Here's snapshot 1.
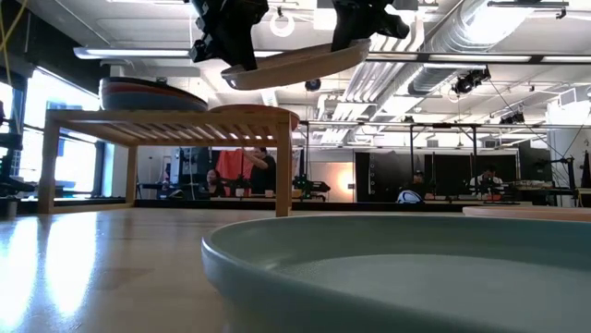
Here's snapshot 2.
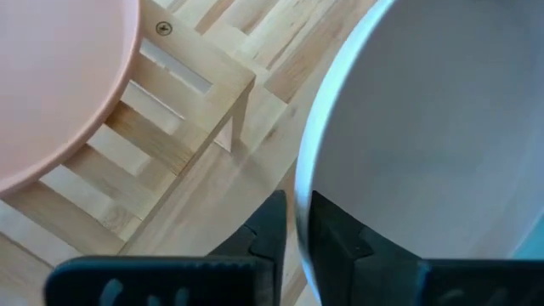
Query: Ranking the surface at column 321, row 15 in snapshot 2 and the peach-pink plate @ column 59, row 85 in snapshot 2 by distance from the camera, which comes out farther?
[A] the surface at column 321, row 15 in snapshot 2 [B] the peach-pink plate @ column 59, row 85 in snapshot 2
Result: [A]
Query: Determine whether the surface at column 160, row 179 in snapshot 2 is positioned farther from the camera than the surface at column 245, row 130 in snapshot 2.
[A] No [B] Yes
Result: [A]
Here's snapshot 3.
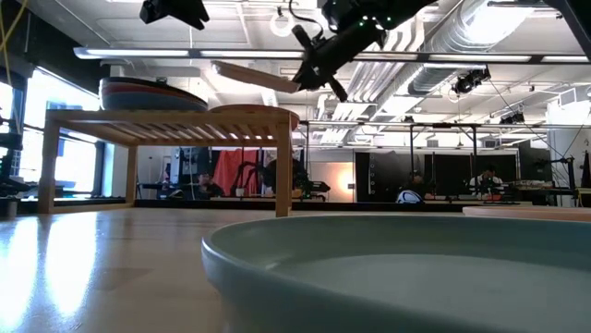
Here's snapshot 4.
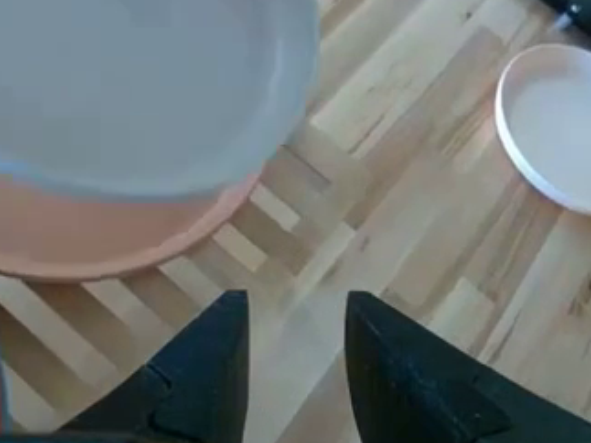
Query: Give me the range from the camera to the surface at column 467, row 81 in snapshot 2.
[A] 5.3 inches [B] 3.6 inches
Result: [A]
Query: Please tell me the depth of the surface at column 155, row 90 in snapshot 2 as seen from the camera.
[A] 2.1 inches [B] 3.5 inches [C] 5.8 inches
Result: [C]
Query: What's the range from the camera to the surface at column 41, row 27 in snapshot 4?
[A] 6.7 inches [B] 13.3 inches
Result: [A]
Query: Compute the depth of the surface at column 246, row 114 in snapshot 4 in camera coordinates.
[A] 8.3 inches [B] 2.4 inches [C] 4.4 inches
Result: [A]
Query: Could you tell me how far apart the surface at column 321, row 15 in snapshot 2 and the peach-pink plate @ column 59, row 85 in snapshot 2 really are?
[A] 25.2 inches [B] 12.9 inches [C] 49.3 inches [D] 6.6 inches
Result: [B]
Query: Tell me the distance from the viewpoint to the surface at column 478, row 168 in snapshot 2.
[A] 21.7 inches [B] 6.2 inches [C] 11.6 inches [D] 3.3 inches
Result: [B]
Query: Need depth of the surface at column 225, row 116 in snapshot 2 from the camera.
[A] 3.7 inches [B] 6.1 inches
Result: [B]
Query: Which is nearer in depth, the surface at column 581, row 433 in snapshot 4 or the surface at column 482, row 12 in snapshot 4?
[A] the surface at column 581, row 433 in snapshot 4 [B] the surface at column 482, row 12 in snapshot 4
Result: [A]
